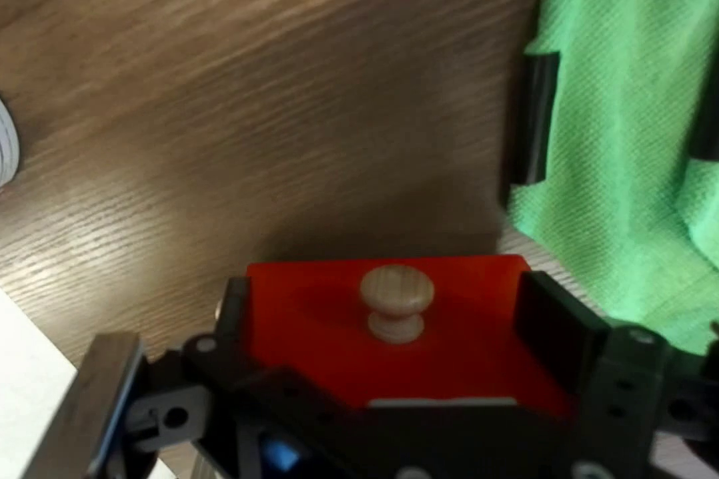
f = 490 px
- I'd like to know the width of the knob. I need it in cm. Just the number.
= 2.1
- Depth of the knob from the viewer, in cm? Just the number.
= 16.1
